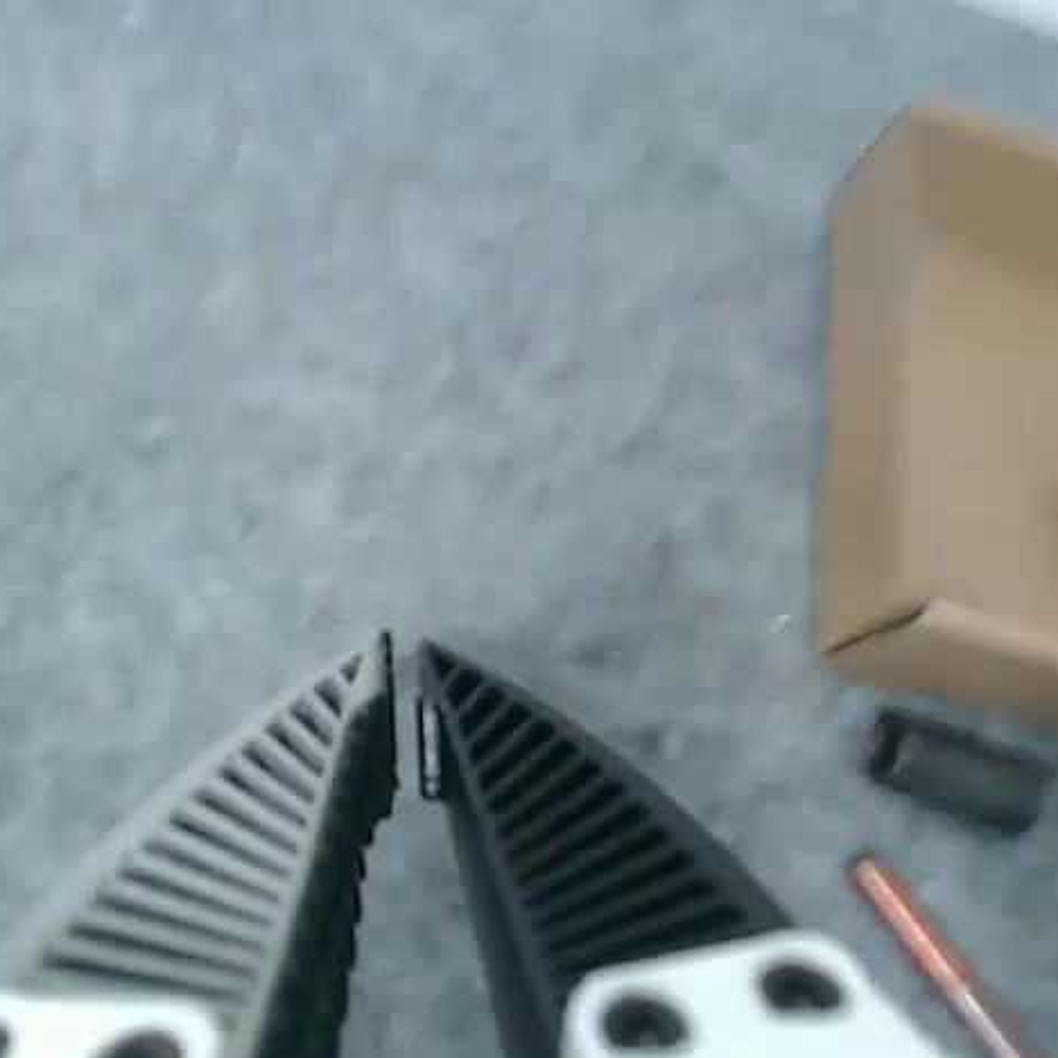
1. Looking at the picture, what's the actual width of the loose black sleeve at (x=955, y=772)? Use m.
roughly 0.019 m
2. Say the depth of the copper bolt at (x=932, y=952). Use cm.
The depth is 20.0 cm.
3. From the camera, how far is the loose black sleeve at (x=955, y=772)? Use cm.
I'd say 21.1 cm.
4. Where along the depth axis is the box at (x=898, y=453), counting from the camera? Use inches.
Roughly 8.5 in.
